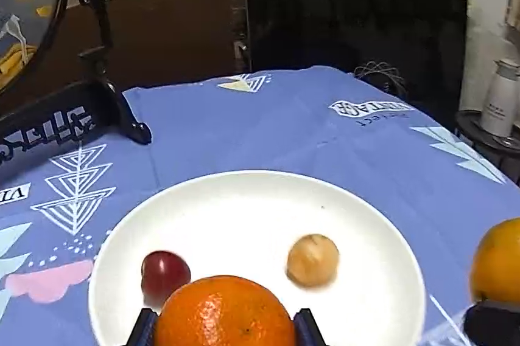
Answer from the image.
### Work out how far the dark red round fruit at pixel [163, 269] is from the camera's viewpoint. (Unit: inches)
Its depth is about 10.6 in.

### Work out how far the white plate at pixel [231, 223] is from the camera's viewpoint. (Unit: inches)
Its depth is about 14.0 in.

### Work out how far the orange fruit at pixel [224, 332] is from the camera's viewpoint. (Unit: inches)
Its depth is about 3.9 in.

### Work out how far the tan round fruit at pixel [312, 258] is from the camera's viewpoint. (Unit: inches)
Its depth is about 11.1 in.

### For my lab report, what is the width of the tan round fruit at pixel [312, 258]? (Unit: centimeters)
Something like 4.1 cm.

